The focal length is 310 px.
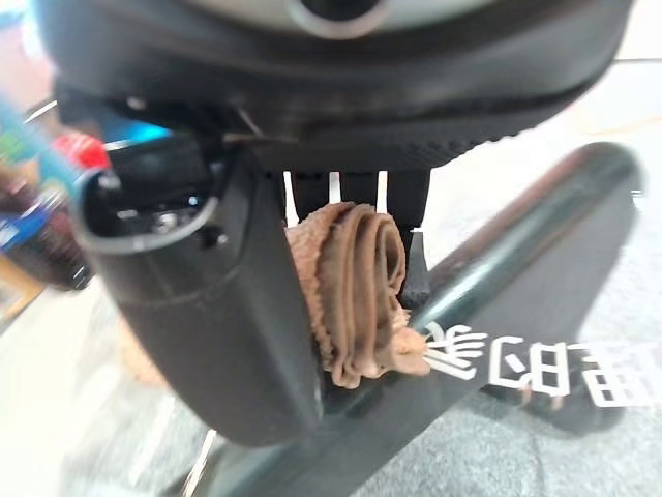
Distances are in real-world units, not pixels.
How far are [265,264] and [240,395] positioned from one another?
0.036m

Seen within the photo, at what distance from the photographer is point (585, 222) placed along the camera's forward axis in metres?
0.179

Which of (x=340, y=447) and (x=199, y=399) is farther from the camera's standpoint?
(x=340, y=447)

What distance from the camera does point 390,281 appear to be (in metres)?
0.112

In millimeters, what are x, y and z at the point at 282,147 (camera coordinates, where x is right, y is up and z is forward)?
(-10, 23, 64)

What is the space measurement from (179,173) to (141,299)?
0.023 meters

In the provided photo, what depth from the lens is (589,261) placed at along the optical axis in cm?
18.7

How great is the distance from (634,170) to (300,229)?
223 mm

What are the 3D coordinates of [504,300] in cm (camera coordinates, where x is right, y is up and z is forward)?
(8.9, -2.1, 16.0)

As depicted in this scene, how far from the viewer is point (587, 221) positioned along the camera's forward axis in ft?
0.586

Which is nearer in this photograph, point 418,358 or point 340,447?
point 418,358

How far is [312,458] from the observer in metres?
0.148

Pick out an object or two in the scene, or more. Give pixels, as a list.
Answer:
- cloth (352, 290)

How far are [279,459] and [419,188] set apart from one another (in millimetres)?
137

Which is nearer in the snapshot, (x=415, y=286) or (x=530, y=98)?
(x=530, y=98)

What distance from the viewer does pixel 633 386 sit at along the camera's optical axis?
0.144m

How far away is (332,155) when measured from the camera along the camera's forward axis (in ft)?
0.217

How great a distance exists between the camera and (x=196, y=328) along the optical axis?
62mm
